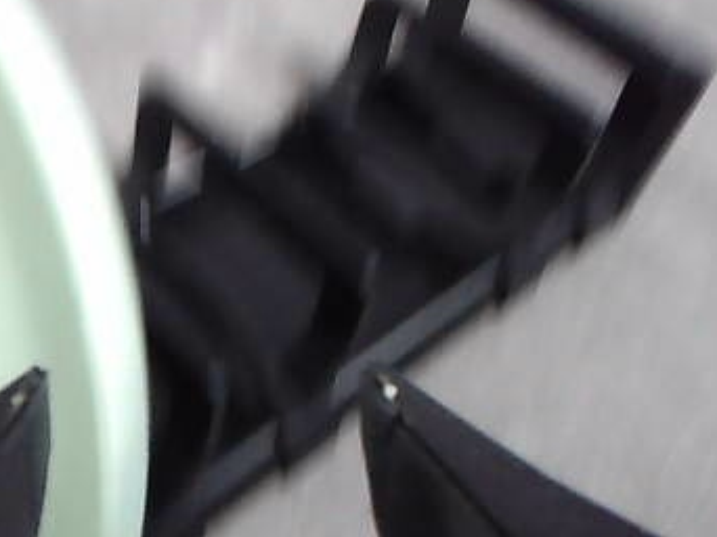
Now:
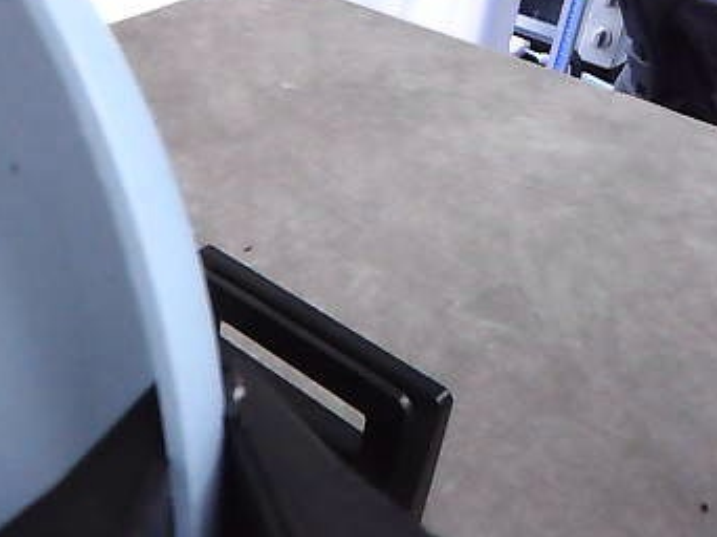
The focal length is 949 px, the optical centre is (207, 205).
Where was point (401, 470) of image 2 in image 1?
[650, 140]
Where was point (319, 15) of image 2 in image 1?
out of view
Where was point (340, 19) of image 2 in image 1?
out of view
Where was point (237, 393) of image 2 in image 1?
on the gripper
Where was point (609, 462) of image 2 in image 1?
out of view
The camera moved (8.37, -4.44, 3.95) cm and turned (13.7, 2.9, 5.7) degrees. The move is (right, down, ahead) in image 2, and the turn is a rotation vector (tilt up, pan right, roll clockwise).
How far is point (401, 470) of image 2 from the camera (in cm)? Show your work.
Same point in image 1: (650, 140)
Lens distortion: small
With the camera's turn undone = (650, 140) rotated by (-13.7, -2.9, -5.7) degrees = (598, 326)
Parallax in x = 598 − 401 = 197 px
Pixels from centre = 598 − 207 = 391 px
Depth = (focal length × move right − pixels from centre × move ahead) ÷ parallax = (949 × 8.37 − 391 × 3.95) ÷ 197 = (7943.13 − 1544.45) ÷ 197 = 6398.68 ÷ 197 = 32.5 cm
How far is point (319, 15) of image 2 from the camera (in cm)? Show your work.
Same point in image 1: out of view, so can't triangulate
Depth ≈ 82.9 cm
